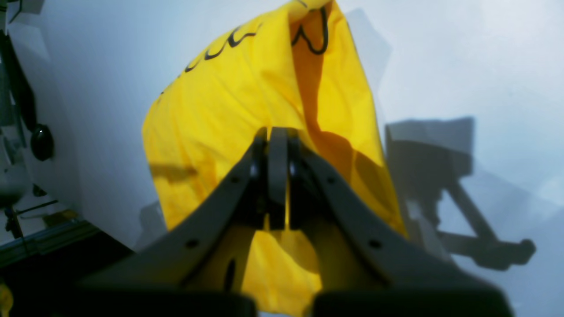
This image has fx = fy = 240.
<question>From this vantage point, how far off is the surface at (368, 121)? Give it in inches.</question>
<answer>Roughly 5.6 inches</answer>
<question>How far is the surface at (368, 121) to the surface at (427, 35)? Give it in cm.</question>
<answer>Roughly 5.5 centimetres</answer>
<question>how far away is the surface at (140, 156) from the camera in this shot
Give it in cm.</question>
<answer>Roughly 33.7 centimetres</answer>
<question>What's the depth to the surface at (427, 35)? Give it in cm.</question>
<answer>Roughly 13.1 centimetres</answer>
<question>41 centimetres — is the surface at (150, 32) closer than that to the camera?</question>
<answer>Yes</answer>
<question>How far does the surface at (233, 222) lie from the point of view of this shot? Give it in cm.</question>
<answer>Roughly 6.9 centimetres</answer>
